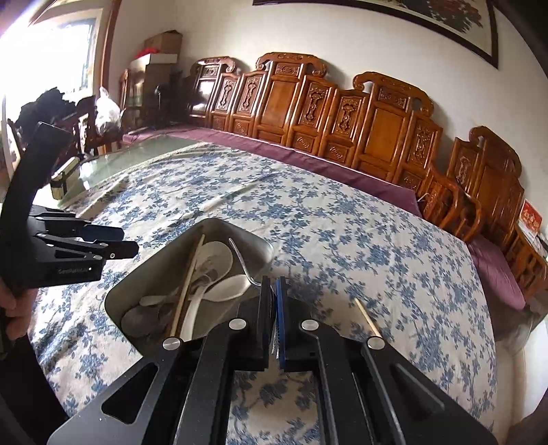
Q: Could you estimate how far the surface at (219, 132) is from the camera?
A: Approx. 1379mm.
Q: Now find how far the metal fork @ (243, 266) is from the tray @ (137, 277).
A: Approx. 147mm.
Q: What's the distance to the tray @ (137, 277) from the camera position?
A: Approx. 213mm.
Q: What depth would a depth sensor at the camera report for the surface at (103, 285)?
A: Approx. 231mm.
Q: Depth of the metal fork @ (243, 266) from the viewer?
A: Approx. 294mm.
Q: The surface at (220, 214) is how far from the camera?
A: Approx. 410mm.
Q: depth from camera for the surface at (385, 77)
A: Approx. 863mm.
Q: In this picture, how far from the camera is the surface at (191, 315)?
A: Approx. 209mm.
